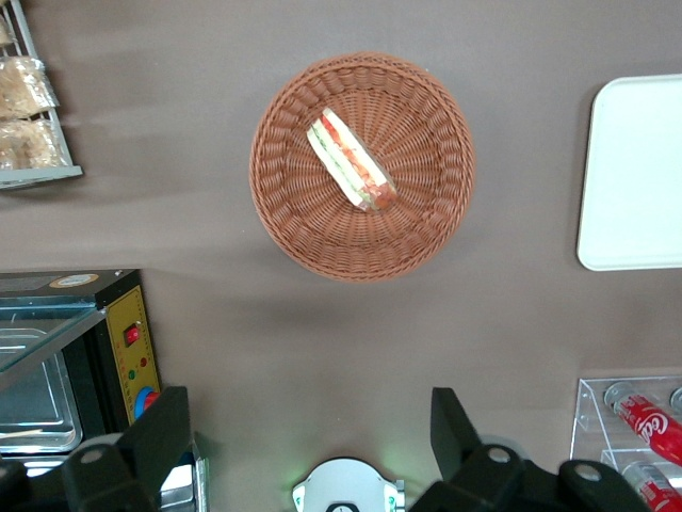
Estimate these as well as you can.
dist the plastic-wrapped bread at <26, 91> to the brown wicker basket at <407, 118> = 497 mm
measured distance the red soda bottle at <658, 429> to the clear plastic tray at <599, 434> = 146 mm
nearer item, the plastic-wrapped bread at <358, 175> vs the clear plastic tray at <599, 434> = the plastic-wrapped bread
